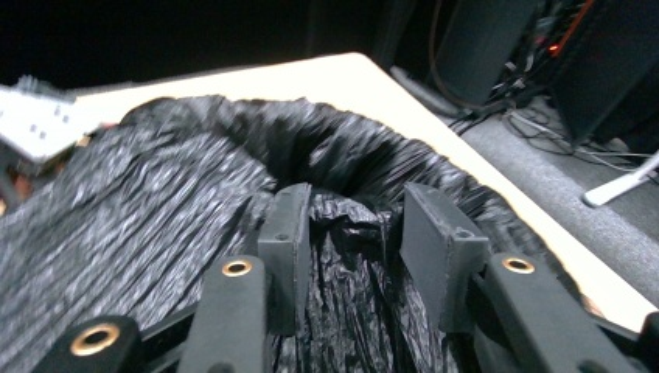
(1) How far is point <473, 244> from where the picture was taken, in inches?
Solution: The distance between the lens and point <473, 244> is 2.8in.
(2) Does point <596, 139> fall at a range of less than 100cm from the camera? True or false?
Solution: False.
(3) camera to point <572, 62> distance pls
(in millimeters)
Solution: From the lens, point <572, 62> is about 1664mm away.
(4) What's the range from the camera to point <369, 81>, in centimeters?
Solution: The camera sees point <369, 81> at a depth of 60.7cm.
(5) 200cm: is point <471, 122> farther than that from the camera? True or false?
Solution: False.
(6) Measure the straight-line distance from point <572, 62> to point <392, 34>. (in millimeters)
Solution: The estimated distance from point <392, 34> to point <572, 62> is 934mm.
